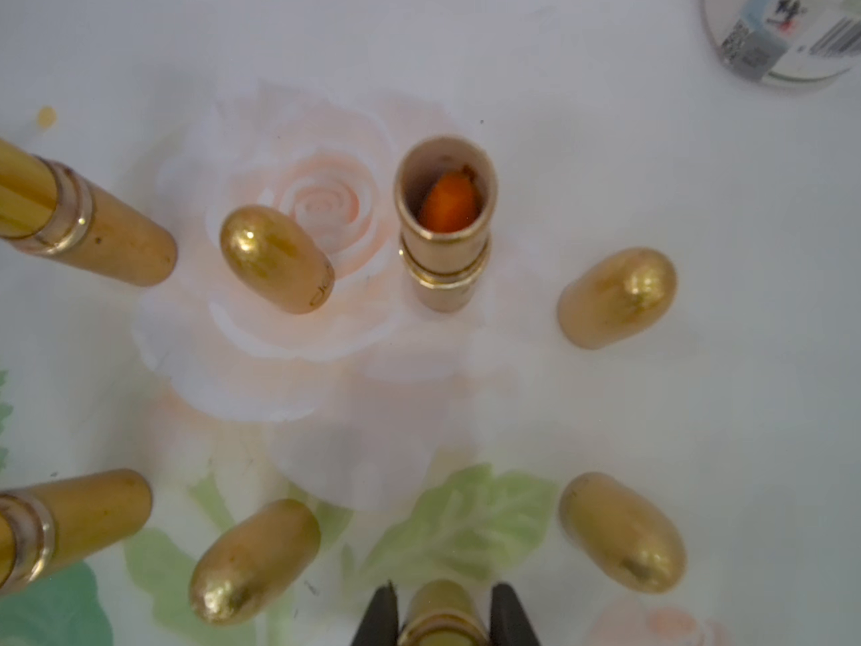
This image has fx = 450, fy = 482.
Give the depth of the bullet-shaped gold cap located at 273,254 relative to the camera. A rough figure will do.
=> 10cm
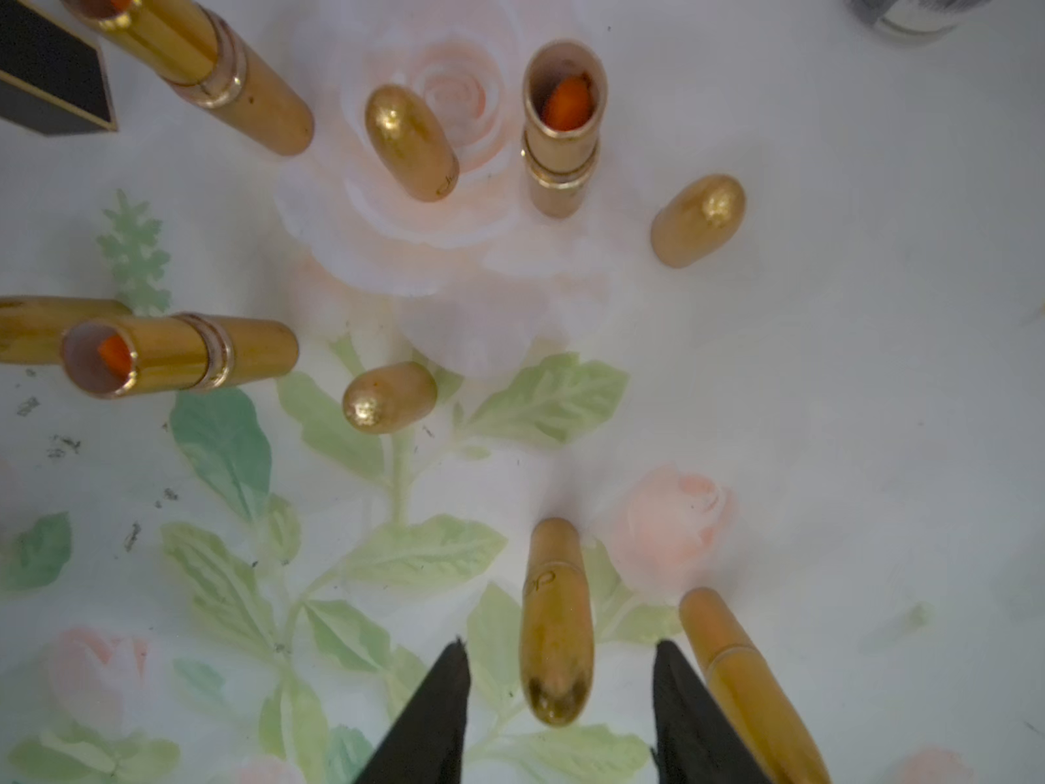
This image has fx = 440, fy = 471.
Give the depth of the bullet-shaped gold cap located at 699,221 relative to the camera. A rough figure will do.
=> 12cm
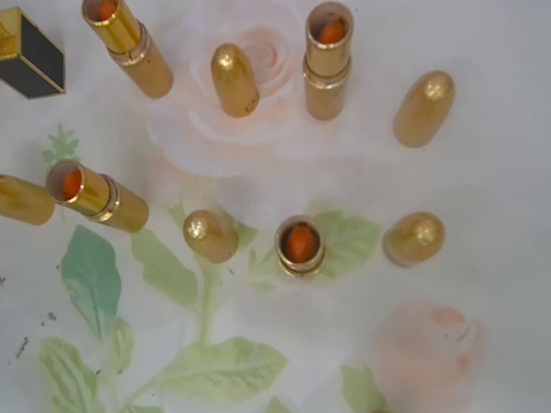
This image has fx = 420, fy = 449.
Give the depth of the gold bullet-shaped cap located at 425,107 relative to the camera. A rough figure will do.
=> 16cm
